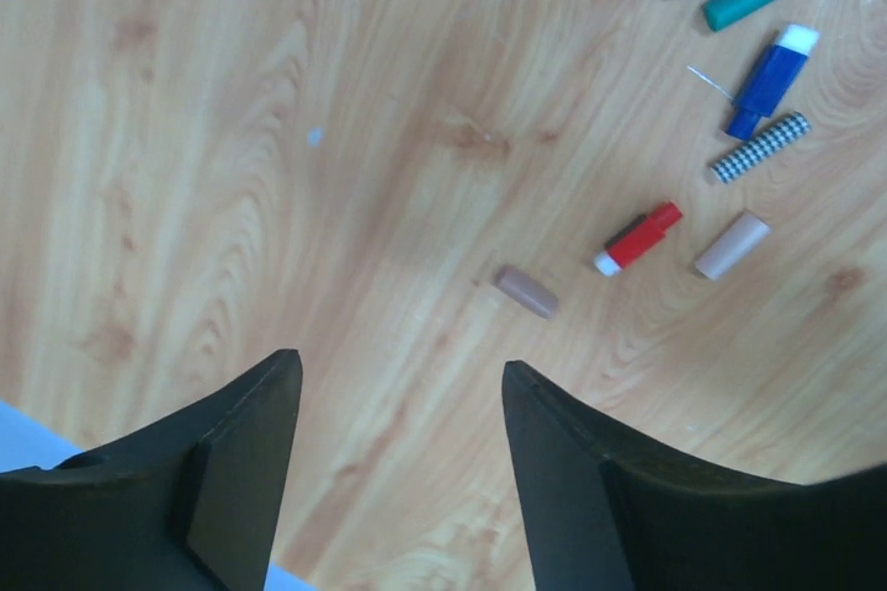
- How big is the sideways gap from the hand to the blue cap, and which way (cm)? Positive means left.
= -13.4
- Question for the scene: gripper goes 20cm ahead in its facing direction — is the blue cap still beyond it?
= No.
